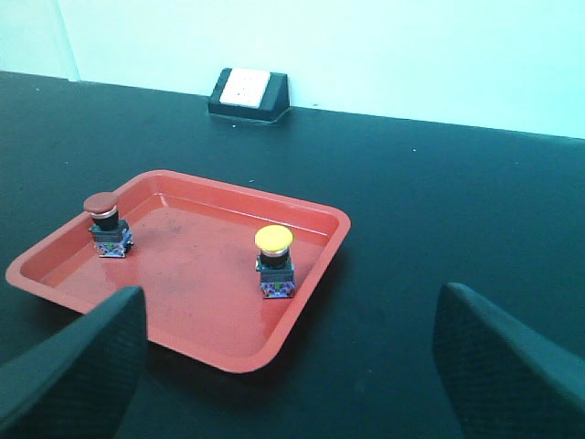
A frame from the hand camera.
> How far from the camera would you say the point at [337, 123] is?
approximately 87 cm
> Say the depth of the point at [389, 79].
approximately 85 cm
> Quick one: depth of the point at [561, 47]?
approximately 72 cm
